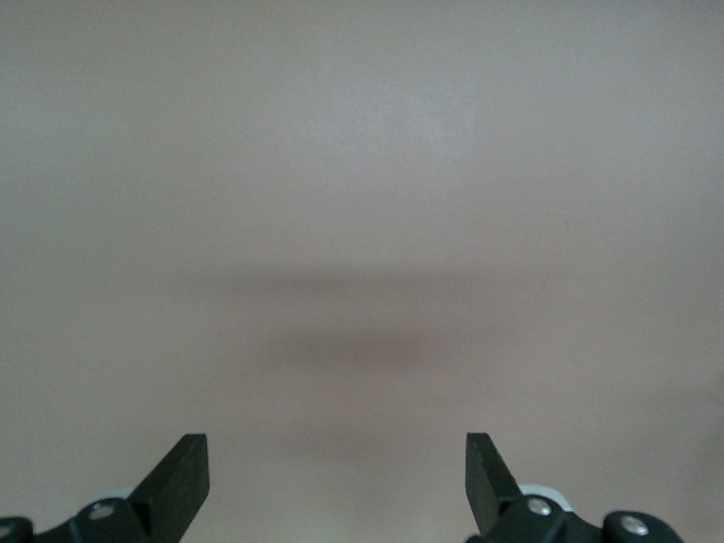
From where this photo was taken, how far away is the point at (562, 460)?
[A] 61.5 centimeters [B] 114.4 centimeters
[A]

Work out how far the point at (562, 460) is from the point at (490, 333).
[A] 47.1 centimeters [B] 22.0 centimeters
[B]

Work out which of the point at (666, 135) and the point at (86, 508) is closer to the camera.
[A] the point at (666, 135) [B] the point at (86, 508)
[B]

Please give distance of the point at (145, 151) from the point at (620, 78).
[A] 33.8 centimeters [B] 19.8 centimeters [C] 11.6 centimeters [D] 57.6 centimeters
[D]

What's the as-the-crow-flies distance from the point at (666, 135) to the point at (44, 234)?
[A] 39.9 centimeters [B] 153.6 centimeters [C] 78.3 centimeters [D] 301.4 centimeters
[C]

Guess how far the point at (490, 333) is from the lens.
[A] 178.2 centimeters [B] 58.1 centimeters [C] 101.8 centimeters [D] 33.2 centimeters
[B]

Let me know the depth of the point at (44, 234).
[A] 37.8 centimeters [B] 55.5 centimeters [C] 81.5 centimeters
[B]

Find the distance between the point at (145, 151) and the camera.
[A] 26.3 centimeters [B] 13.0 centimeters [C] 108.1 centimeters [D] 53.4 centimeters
[D]

